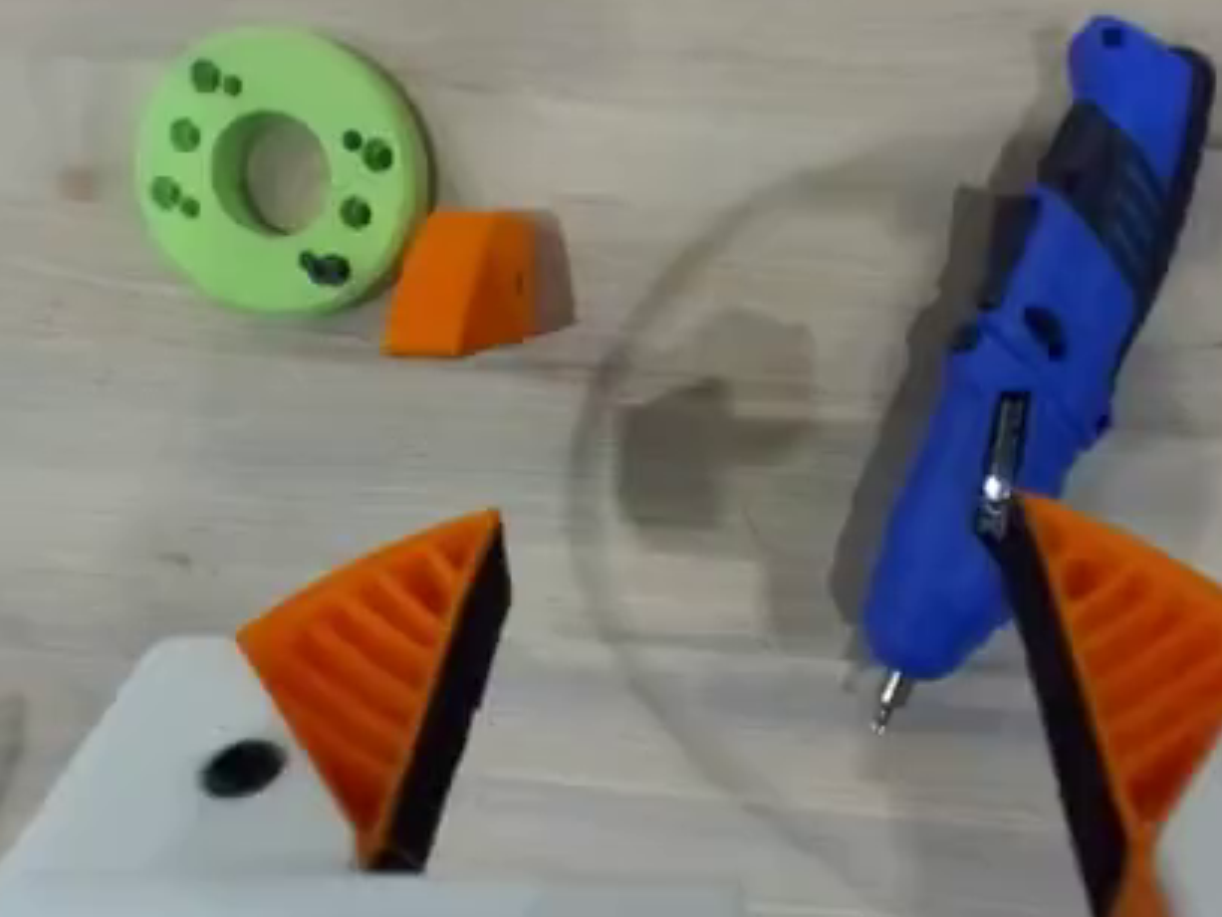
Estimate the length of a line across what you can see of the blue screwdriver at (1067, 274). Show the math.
Actual size ≈ 20.1 cm
Edges: (917, 678), (1155, 40)
Size in the image = √((1155 - 917)² + (678 - 40)²) = 681 px
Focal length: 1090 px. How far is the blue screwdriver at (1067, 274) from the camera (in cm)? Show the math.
Depth = focal length · actual size / size in the image = 1090 · 20.1 / 681 = 32.2 cm
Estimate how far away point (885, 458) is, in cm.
37.1
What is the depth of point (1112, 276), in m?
0.319
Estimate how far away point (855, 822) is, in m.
0.397
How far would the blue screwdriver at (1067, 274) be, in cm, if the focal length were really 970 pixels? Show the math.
Depth = focal length · actual size / size in the image = 970 · 20.1 / 681 = 28.6 cm
